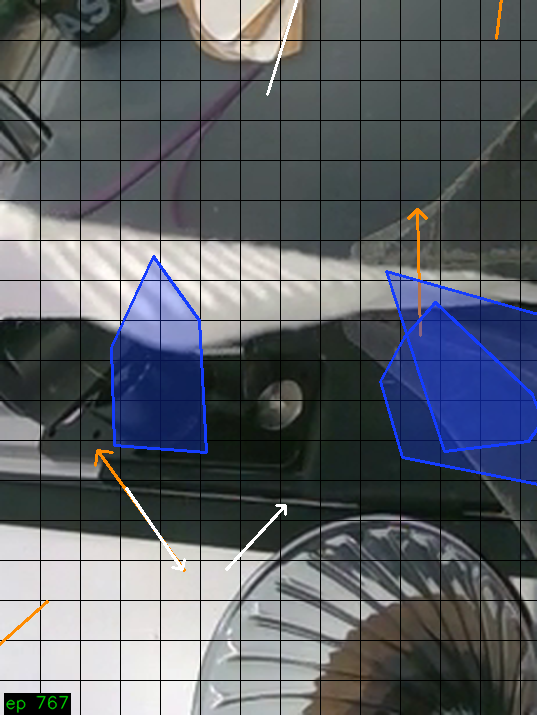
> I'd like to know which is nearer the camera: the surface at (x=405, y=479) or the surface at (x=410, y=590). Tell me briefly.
The surface at (x=410, y=590) sits closer.
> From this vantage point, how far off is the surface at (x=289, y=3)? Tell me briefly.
Maybe 0.749m.
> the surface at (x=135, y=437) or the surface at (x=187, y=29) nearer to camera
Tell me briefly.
That's the surface at (x=135, y=437).
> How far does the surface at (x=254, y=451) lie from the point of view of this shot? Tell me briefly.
0.559m from the camera.
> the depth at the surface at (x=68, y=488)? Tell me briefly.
Around 0.633m.
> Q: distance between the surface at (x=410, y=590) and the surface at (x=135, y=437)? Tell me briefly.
approx 0.283m
